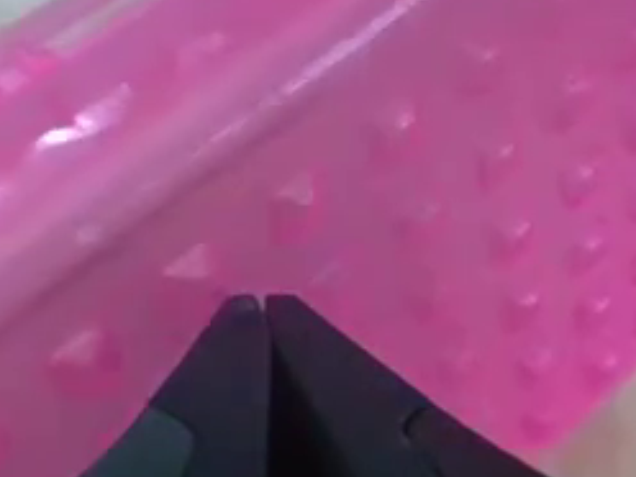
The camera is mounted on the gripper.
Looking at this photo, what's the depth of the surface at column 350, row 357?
The surface at column 350, row 357 appears at a camera distance of 0.090 metres.
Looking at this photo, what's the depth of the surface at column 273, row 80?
The surface at column 273, row 80 appears at a camera distance of 0.110 metres.
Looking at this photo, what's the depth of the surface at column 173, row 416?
The surface at column 173, row 416 appears at a camera distance of 0.073 metres.
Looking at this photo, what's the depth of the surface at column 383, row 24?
The surface at column 383, row 24 appears at a camera distance of 0.117 metres.
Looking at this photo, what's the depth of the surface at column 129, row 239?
The surface at column 129, row 239 appears at a camera distance of 0.103 metres.
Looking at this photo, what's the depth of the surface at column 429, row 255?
The surface at column 429, row 255 appears at a camera distance of 0.141 metres.
